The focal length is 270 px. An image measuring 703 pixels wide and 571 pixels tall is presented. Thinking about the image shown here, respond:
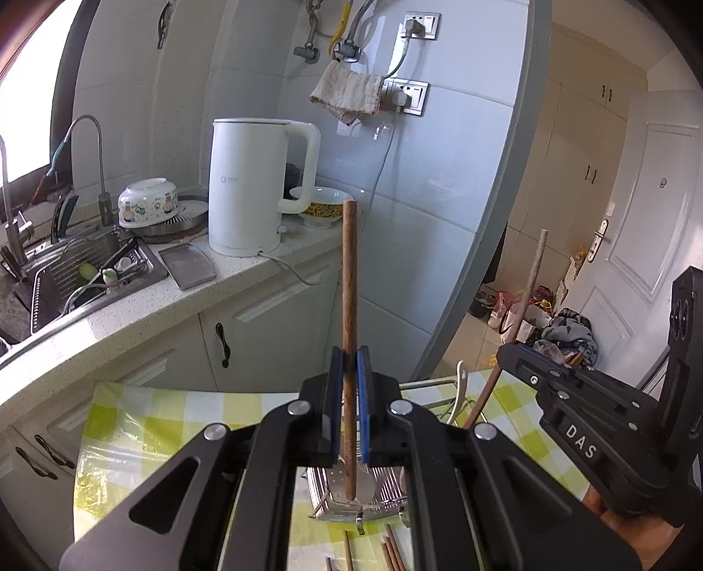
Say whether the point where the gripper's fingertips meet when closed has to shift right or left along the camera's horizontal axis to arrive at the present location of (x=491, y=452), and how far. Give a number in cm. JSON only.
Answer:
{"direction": "right", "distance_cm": 3.8}

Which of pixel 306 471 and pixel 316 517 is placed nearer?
pixel 316 517

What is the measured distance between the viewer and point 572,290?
135.2 cm

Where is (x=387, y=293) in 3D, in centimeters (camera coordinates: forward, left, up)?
(75.1, -10.4, -1.1)

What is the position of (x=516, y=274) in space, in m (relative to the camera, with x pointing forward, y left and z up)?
(2.100, -1.487, 0.130)

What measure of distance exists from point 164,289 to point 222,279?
0.101m

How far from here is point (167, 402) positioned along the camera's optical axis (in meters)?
0.296

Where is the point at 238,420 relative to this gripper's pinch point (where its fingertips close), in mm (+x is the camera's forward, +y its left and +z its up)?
(183, 151, -142)

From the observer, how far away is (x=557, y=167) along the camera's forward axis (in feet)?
5.087

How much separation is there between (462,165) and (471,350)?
146.2 cm

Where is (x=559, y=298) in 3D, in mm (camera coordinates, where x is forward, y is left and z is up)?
(1767, -1739, -73)

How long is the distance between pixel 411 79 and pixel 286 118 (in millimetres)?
414

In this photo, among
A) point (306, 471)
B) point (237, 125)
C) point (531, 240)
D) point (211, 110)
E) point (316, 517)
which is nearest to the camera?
point (316, 517)

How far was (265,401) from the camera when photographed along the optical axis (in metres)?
0.349

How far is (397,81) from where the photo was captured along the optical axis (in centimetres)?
49.5

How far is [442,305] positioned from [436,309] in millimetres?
23

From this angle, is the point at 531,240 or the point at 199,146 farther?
the point at 531,240

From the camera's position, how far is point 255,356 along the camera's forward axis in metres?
0.629

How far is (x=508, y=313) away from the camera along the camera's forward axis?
1.592 meters

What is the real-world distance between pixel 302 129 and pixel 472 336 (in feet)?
5.920

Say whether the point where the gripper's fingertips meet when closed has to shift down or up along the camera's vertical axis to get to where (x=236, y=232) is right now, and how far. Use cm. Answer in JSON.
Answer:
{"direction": "up", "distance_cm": 13.7}

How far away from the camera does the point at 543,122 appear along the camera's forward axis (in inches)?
57.36

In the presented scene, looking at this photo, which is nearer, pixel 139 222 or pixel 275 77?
pixel 139 222

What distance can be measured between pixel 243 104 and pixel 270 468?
34.35 inches

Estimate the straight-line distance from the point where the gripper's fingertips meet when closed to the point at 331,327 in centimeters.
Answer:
80.1

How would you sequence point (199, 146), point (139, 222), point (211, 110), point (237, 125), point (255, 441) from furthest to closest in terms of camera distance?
1. point (199, 146)
2. point (211, 110)
3. point (139, 222)
4. point (237, 125)
5. point (255, 441)

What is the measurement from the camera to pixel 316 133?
406mm
